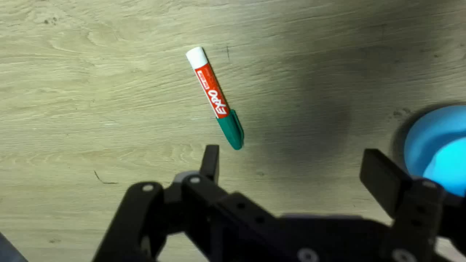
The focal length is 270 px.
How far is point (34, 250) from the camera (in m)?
0.560
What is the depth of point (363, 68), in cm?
27.7
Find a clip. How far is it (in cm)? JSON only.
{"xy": [238, 125], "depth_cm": 33.1}
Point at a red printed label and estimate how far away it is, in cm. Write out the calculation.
Pixel: (213, 91)
Edge pixels: (201, 67), (225, 117)
Apparent size = √((225 - 201)² + (117 - 67)²) = 55 px
Physical size ≈ 6.5 cm
Distance = focal length × physical size / apparent size = 270 × 6.5 / 55 = 31.9 cm
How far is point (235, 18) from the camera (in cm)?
26.6
